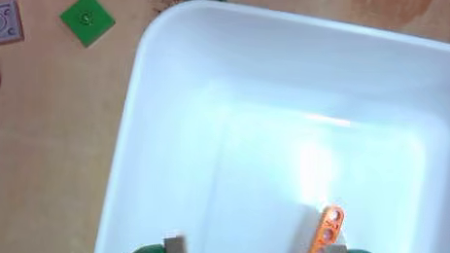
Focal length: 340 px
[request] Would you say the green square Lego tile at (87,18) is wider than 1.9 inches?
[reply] No
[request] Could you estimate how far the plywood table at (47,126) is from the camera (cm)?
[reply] 25.6 centimetres
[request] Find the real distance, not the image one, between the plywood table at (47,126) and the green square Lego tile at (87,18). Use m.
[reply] 0.088 metres
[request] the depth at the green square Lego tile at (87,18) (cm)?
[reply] 25.9 centimetres
